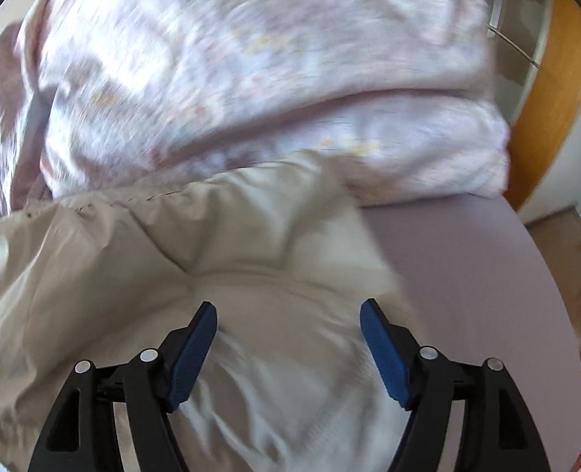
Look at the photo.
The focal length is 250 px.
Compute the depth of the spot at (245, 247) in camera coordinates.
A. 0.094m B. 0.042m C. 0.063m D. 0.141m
D
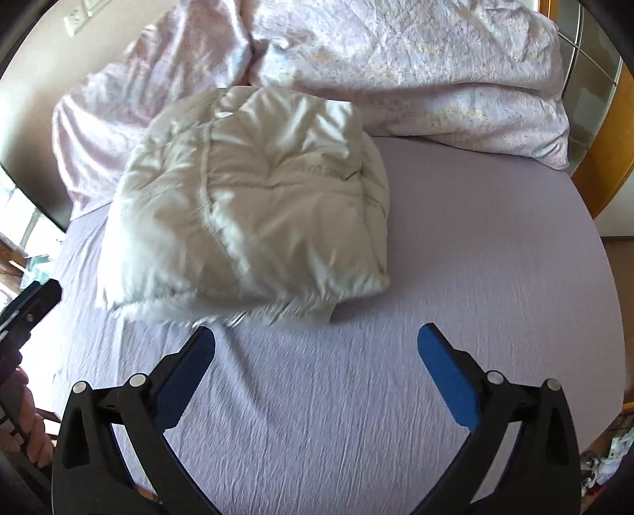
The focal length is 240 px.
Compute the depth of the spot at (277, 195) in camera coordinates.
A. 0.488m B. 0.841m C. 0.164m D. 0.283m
C
